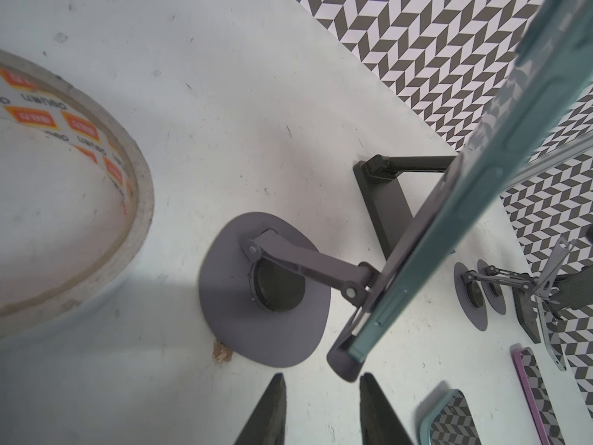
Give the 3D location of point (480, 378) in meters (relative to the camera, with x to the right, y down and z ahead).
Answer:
(0.201, 0.159, 0.245)

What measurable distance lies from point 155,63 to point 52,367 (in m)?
0.158

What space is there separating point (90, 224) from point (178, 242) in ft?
0.110

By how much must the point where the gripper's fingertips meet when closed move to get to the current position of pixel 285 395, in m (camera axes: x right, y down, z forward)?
(-0.012, 0.004, 0.002)

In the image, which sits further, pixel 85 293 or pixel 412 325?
pixel 412 325

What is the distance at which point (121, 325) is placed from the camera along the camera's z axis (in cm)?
10.4

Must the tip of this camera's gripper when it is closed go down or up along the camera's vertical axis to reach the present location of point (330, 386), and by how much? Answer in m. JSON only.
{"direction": "down", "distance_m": 0.035}

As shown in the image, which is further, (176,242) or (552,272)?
(552,272)

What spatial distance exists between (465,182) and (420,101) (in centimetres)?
53.5

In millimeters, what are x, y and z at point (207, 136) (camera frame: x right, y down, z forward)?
(-55, -50, 168)

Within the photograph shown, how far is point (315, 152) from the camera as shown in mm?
234

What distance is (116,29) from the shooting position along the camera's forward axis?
16.3 centimetres

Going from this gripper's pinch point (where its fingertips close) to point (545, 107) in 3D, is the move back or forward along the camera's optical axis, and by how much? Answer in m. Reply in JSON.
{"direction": "back", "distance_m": 0.049}

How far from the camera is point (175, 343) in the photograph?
0.362 ft

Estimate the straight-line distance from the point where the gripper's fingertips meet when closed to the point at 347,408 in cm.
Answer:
7.5

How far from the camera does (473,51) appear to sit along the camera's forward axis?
1.385 feet

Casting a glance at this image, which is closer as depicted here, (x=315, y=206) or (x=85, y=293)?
(x=85, y=293)

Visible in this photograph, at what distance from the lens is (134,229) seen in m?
0.099

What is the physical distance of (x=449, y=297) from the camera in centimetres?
27.4

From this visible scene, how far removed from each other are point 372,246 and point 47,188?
0.687 feet

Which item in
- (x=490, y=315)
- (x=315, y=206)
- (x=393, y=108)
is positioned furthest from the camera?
(x=393, y=108)

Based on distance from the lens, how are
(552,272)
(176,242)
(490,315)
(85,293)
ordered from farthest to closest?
(490,315)
(552,272)
(176,242)
(85,293)

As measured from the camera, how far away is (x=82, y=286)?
0.278 ft

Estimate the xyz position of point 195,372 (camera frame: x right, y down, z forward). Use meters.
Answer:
(-0.044, 0.062, 0.110)

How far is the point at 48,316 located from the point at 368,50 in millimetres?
481

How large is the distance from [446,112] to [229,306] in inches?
22.97

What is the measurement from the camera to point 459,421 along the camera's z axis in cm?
18.4
